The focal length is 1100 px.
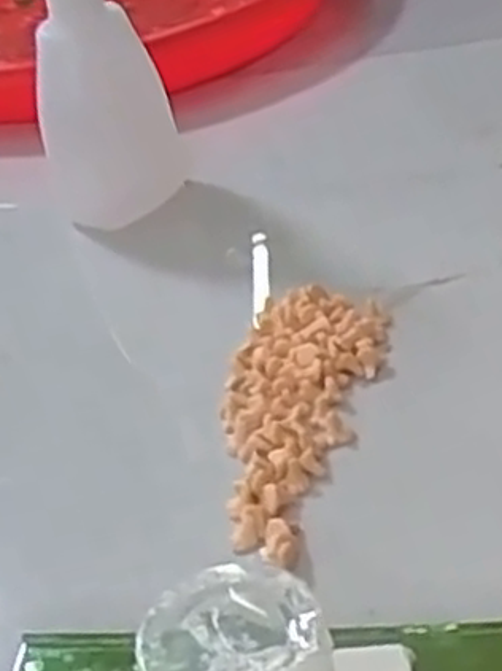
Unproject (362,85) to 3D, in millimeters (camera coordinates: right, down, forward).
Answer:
(44, -98, 429)

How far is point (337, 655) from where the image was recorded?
19.7cm

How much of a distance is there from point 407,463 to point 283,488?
0.096 feet

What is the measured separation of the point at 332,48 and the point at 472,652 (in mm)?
321

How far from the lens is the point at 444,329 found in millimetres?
285

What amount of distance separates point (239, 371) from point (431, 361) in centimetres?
4.9

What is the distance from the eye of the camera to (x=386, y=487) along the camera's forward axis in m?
0.24

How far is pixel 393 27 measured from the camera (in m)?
0.47

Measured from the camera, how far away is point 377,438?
0.841ft

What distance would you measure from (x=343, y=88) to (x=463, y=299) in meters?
0.16

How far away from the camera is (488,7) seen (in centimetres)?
46.3

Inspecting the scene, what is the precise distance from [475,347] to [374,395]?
32mm

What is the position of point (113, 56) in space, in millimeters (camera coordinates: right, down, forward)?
(-43, -88, 351)

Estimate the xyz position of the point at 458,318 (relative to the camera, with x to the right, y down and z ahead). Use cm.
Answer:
(5.5, -0.4, 28.9)

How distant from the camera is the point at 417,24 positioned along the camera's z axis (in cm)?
46.0

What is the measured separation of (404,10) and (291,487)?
11.78 inches

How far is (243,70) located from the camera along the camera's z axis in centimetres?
44.5

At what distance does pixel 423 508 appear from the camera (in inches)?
9.32
